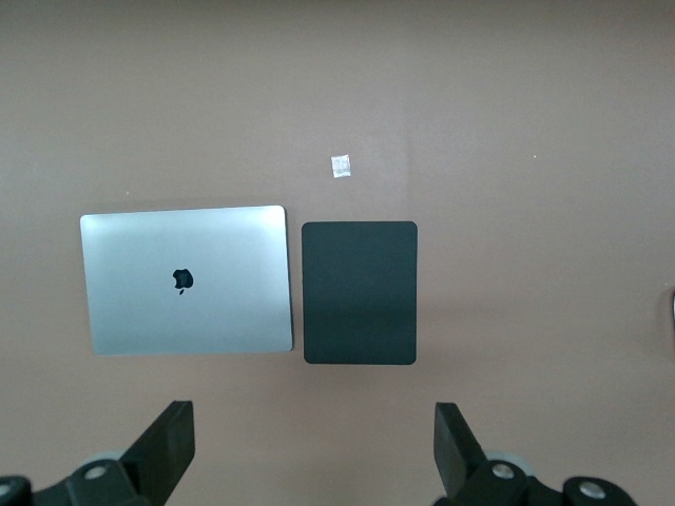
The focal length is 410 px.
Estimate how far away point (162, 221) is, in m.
0.583
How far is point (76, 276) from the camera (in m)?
0.607
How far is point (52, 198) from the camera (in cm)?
59.8
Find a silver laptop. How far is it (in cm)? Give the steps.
Location: (184, 281)
Endpoints: (86, 287), (288, 278)
Size in the image = √((288 − 86)² + (287 − 278)²) = 202 px
Actual size ≈ 30.3 cm
Depth = focal length × actual size ÷ size in the image = 410 × 30.3 ÷ 202 = 61.5 cm
